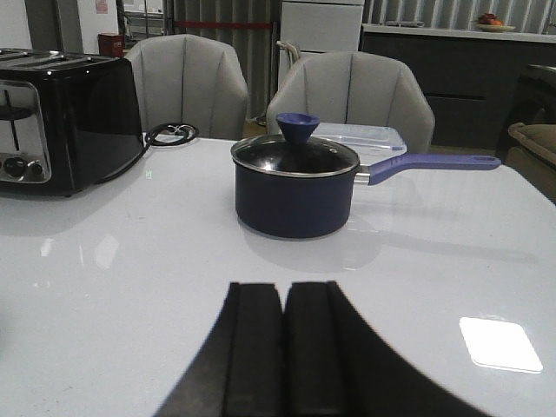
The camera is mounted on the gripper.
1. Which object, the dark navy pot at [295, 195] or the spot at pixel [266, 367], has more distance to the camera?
dark navy pot at [295, 195]
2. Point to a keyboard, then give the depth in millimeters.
No keyboard in view
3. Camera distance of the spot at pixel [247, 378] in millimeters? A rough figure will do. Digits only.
78
